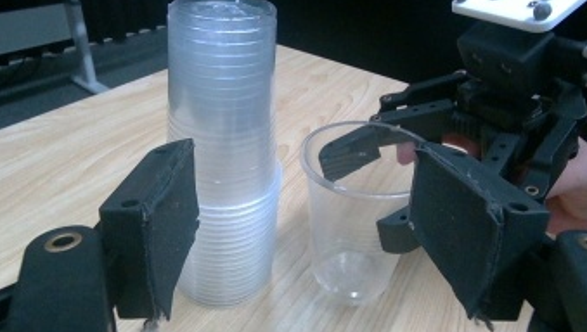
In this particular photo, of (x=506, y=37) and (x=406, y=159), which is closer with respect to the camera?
(x=506, y=37)

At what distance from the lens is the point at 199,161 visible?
7.29 inches

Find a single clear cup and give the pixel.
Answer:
(350,208)

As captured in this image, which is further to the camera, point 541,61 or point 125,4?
point 125,4

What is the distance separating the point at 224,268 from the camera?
0.224 m

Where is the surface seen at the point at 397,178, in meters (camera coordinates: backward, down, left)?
(-0.226, 0.007, -0.061)

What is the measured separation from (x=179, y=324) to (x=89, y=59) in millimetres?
1740

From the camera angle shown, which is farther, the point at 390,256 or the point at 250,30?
the point at 390,256

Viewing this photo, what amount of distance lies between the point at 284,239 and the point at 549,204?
18.6 centimetres

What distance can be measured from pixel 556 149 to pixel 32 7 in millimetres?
1787

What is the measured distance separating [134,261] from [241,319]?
0.193 metres

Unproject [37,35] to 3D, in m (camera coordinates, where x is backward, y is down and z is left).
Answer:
(-1.452, -0.535, 1.050)

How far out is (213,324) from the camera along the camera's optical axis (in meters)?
0.238

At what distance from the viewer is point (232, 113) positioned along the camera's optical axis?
0.175 metres

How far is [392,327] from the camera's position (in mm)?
252

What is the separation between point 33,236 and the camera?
0.907 ft

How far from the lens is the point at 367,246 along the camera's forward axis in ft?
0.638

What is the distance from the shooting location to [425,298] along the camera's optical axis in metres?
0.274
